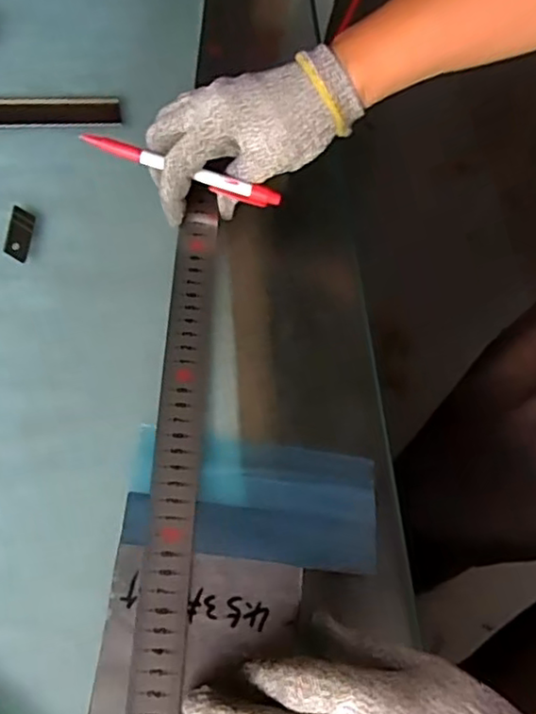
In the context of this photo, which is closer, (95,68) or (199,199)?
(199,199)

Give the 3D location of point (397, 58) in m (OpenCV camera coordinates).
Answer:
(0.077, -0.182, 0.403)

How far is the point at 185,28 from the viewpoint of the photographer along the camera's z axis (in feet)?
1.853

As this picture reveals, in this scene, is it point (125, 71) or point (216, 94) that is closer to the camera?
point (216, 94)

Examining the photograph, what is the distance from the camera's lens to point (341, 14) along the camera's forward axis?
1.144 metres

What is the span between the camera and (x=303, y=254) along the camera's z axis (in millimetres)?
1514

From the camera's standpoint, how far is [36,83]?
0.518m

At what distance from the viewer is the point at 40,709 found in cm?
30.3

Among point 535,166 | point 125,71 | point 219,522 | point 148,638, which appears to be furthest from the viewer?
point 535,166

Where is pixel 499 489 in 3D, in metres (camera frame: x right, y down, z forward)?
(0.189, 0.111, 0.549)

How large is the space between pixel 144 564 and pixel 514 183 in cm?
153.0

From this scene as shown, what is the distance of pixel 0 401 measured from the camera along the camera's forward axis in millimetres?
387

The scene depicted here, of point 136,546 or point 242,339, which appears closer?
point 136,546

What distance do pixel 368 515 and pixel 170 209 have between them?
23.8cm

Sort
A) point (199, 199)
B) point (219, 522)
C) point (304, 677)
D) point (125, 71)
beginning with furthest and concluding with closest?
point (125, 71)
point (199, 199)
point (219, 522)
point (304, 677)

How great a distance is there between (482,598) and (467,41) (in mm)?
1043

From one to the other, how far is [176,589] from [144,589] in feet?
0.057

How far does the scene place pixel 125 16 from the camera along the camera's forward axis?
0.578m

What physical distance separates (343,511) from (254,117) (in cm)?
25.0

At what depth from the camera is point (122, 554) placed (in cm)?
34.3

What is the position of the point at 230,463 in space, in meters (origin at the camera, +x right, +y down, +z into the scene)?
(-0.024, 0.065, 0.381)

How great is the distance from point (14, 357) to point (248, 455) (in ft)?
0.546

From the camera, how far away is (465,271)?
1633 millimetres
